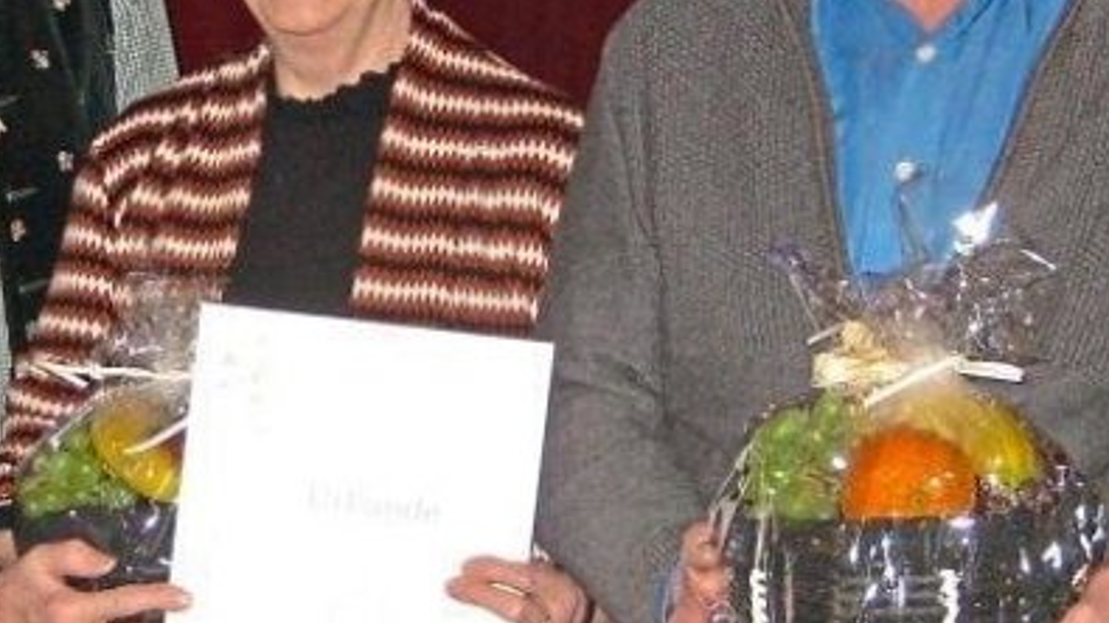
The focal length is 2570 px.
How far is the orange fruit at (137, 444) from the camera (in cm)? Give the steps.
Opposite edges: (141, 398), (141, 498)
Real size ≈ 11.5 cm
Size in pixels = 498 - 398 = 100 px
Distance from the camera = focal length × real size / size in pixels = 2570 × 11.5 / 100 = 295.6 cm
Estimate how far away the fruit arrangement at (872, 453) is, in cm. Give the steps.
Opposite edges: (740, 460), (1053, 460)
Real size ≈ 30.2 cm
Size in pixels = 1053 - 740 = 313 px
Distance from the camera = focal length × real size / size in pixels = 2570 × 30.2 / 313 = 248.0 cm
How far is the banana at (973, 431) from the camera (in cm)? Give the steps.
Opposite edges: (925, 390), (1032, 487)
Real size ≈ 14.1 cm
Size in pixels = √((1032 - 925)² + (487 - 390)²) = 144 px
Distance from the camera = focal length × real size / size in pixels = 2570 × 14.1 / 144 = 251.6 cm
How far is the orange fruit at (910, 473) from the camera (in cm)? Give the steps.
Opposite edges: (845, 480), (977, 479)
Real size ≈ 12.4 cm
Size in pixels = √((977 - 845)² + (480 - 479)²) = 132 px
Distance from the camera = focal length × real size / size in pixels = 2570 × 12.4 / 132 = 241.4 cm
